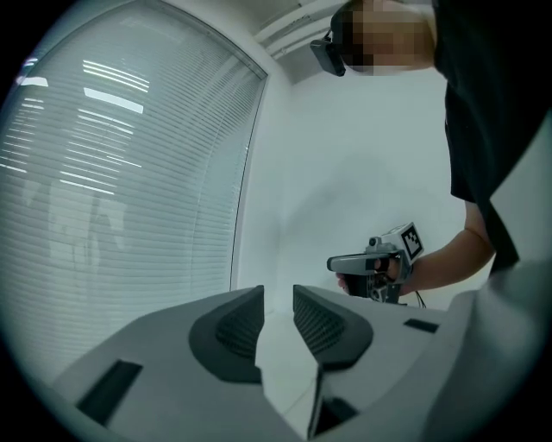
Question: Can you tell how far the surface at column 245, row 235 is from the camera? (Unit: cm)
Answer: 60.1 centimetres

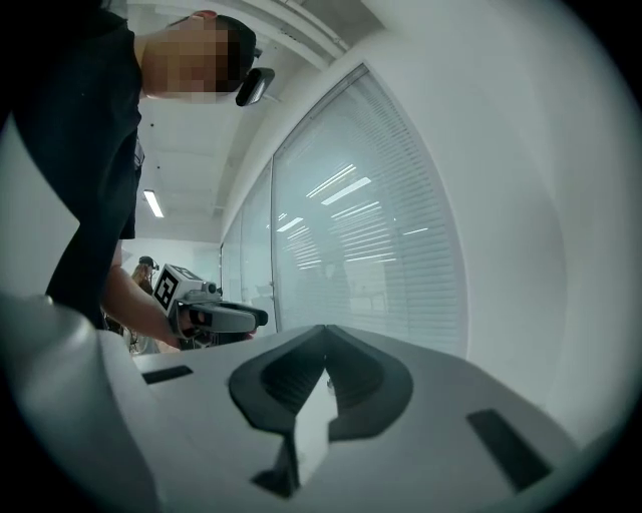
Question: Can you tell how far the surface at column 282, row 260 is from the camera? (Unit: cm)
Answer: 108.0 centimetres

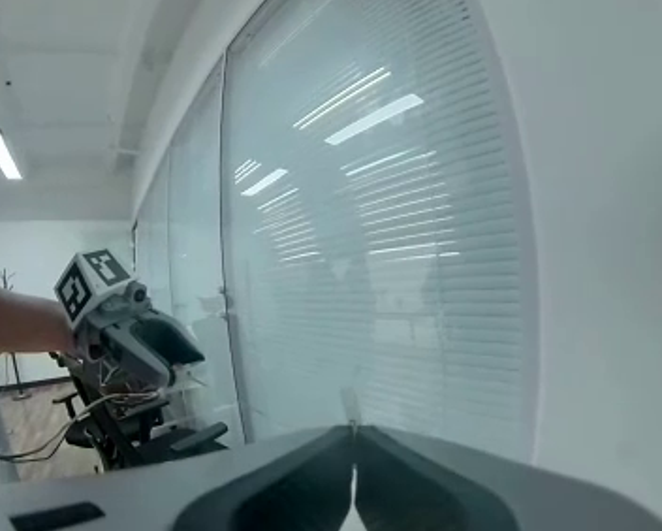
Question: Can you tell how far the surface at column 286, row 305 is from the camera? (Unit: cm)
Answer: 84.9 centimetres

